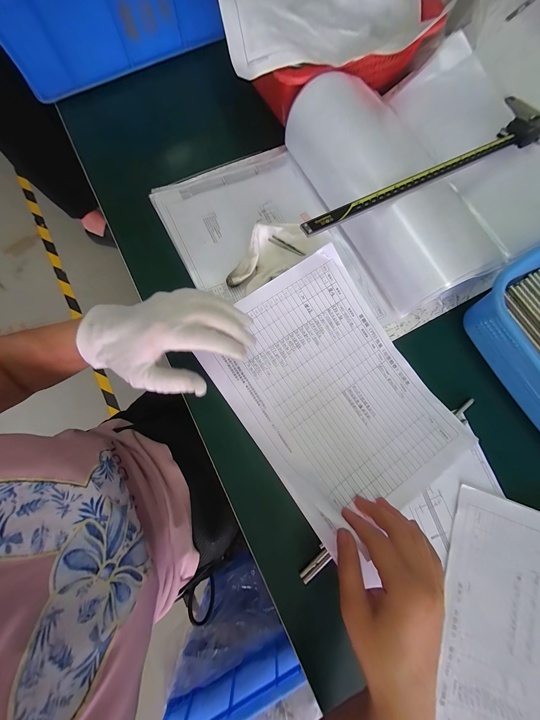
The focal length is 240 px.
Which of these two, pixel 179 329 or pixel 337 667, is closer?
pixel 179 329

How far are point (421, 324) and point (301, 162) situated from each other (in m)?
0.323

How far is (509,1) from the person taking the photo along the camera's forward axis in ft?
1.046

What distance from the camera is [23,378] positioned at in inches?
10.23

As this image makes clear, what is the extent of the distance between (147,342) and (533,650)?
47.9cm

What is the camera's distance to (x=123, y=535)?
21.5 centimetres

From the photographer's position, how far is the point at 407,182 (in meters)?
0.262

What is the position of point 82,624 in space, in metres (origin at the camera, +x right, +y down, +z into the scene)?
(-0.130, 0.183, 0.165)

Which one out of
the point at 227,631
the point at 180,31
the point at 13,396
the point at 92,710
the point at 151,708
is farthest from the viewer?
the point at 227,631

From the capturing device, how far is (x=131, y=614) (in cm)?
19.0

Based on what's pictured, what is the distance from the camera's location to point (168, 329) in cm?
20.2

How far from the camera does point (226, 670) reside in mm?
474

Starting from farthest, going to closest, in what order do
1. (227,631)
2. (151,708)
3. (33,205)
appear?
1. (33,205)
2. (227,631)
3. (151,708)

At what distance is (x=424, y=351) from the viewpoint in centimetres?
31.4

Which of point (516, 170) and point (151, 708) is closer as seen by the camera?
point (516, 170)

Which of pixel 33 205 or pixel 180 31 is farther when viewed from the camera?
pixel 33 205

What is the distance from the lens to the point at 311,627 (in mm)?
280

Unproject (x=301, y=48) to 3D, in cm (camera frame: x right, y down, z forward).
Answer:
(3.5, -34.7, 26.6)

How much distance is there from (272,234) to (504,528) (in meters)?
0.442

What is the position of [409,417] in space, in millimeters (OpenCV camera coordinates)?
(170, 70, 291)

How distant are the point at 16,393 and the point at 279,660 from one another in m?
0.649

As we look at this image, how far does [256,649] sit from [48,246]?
5.273ft

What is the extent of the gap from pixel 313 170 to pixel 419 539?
1.722 ft
